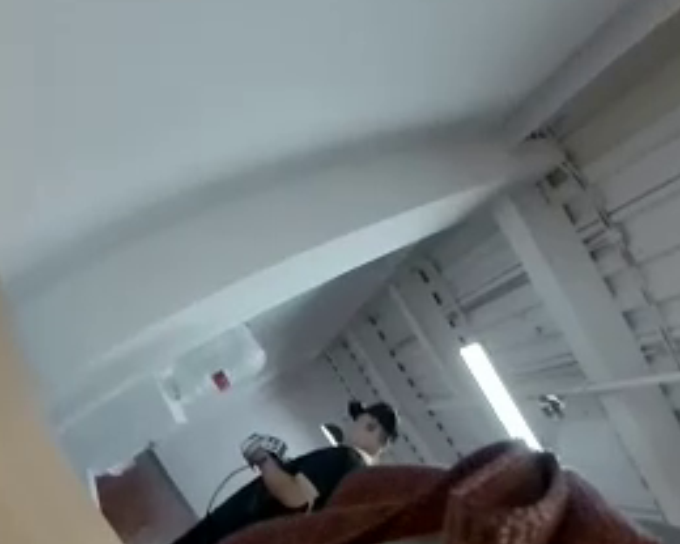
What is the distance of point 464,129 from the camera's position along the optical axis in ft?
5.445

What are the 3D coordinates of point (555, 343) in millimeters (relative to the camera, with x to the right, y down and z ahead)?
(1490, 504, 2504)

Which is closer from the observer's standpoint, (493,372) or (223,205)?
(223,205)

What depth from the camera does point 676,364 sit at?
1.606 metres

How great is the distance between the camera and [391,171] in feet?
5.137

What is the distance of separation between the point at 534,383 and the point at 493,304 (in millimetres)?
769

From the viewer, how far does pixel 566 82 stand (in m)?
1.343

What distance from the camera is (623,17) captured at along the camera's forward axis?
3.351 ft

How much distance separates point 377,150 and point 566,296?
1196 mm

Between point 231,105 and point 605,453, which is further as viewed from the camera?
point 605,453

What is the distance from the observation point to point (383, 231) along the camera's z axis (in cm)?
161.7

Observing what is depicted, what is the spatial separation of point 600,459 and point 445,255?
7.237 feet

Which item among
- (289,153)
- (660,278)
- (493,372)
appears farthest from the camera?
(493,372)

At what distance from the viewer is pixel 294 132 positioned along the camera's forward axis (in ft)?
3.966

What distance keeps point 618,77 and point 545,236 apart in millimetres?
894

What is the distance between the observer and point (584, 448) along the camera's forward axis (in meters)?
2.633

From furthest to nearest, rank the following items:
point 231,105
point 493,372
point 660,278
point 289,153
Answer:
point 493,372 → point 660,278 → point 289,153 → point 231,105

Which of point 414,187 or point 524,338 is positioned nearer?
point 414,187

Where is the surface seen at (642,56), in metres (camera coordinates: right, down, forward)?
(1.119, -0.980, 1.241)

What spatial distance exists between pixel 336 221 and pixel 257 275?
31.7 centimetres

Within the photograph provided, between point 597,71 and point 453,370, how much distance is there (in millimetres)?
3353

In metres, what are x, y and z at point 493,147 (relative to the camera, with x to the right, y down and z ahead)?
(0.658, -0.598, 1.744)

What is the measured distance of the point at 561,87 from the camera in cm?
137.3
